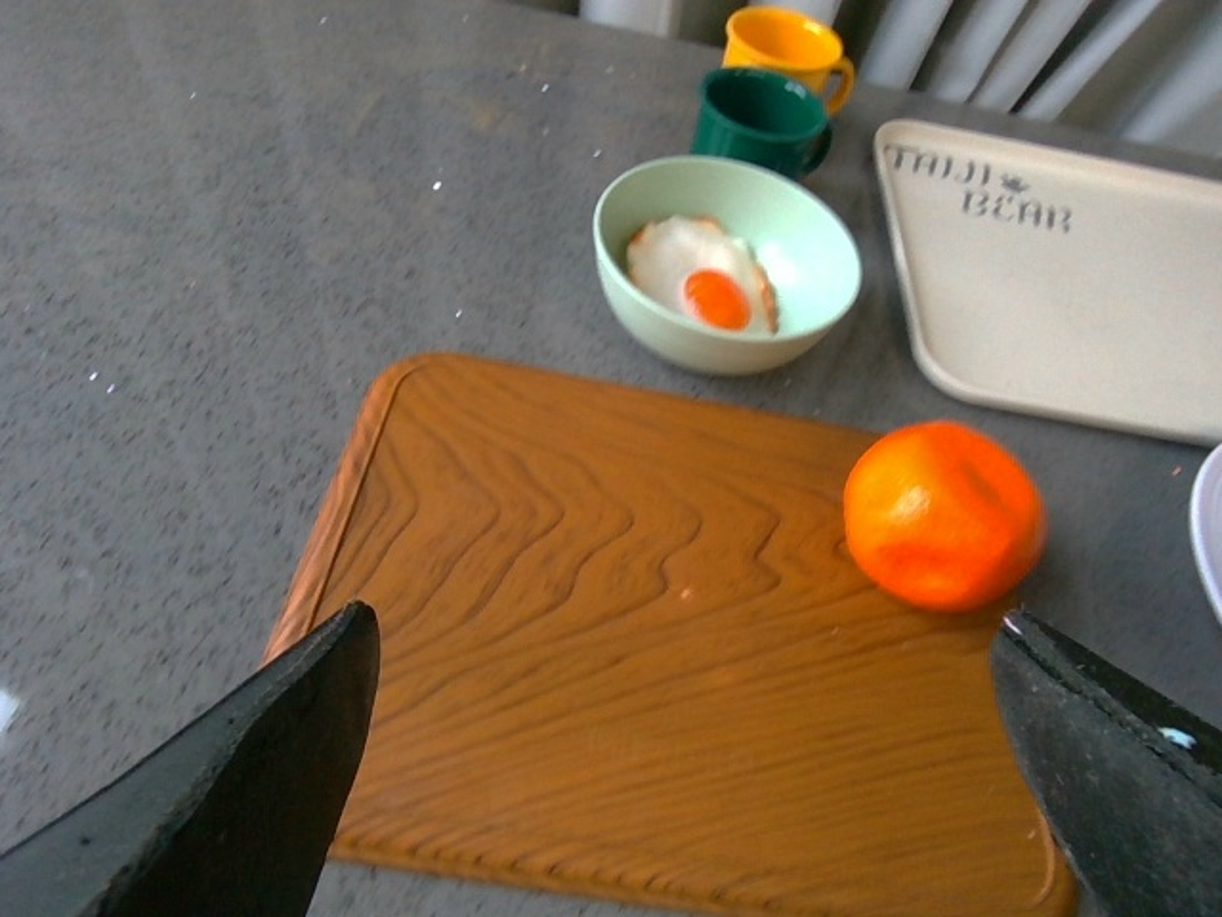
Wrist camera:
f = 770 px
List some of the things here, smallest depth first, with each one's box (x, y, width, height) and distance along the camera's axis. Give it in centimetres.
orange fruit: [844, 420, 202, 191]; 27.0 cm
brown wooden tray: [267, 355, 808, 562]; 28.1 cm
white plate: [1190, 447, 32, 174]; 34.0 cm
fried egg: [628, 216, 149, 116]; 38.9 cm
light green bowl: [592, 155, 269, 219]; 39.0 cm
green mug: [691, 67, 141, 113]; 45.6 cm
white plate: [874, 120, 348, 325]; 47.3 cm
yellow mug: [722, 6, 133, 109]; 51.3 cm

